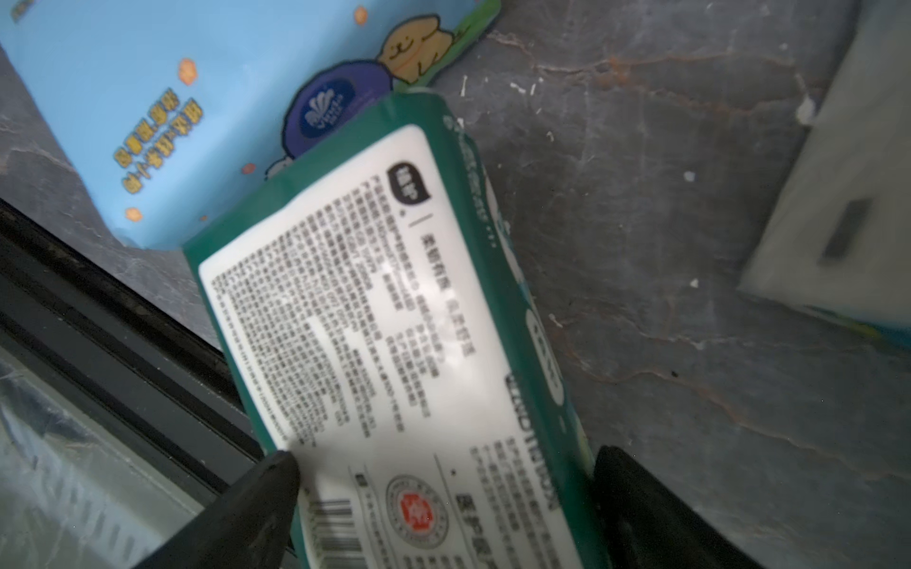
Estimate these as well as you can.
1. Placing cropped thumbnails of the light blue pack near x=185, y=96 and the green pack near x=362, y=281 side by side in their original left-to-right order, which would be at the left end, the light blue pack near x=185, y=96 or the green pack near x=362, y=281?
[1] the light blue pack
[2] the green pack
1
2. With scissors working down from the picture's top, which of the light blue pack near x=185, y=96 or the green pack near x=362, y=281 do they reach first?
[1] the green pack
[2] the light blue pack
2
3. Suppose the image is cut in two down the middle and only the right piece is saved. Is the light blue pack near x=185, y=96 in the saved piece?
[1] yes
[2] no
2
